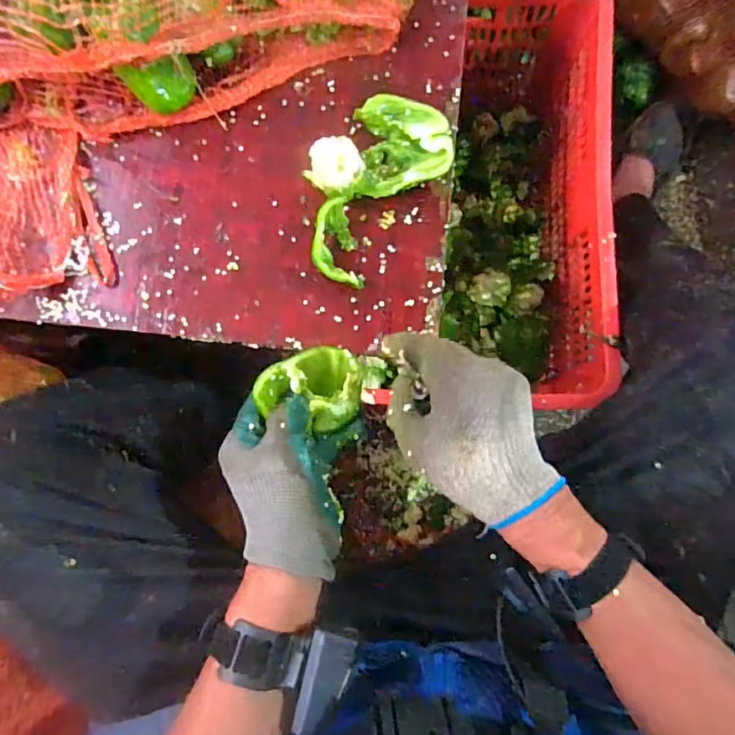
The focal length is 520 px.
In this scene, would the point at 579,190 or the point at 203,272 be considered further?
the point at 579,190

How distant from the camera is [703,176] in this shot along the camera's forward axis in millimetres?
847

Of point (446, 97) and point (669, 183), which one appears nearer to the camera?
point (446, 97)

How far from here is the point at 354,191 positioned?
1.682 ft

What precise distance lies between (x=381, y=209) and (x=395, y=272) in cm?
6.5

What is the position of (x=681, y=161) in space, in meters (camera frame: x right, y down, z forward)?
(0.499, -0.328, 0.833)

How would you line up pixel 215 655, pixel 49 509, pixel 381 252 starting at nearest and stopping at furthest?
pixel 215 655
pixel 49 509
pixel 381 252

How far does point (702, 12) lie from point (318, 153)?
63.7 centimetres

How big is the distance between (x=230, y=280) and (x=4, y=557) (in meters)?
0.29

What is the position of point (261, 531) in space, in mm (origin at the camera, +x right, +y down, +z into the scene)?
(-74, 115, 369)

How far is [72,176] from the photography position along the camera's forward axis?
20.94 inches

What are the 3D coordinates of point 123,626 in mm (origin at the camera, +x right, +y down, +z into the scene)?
(-187, 198, 402)

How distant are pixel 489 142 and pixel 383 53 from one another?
33.1 cm

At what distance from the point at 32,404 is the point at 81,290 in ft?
0.41

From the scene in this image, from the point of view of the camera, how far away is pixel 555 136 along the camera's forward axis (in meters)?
0.76

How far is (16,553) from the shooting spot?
0.38 m

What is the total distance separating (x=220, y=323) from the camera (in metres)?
0.51

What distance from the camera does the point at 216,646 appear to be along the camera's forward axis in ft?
1.15

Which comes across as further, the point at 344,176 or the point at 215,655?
the point at 344,176

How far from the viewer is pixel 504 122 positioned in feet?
2.69

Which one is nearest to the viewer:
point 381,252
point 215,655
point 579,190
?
point 215,655

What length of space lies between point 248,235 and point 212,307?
8.0 centimetres

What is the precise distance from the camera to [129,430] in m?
0.50
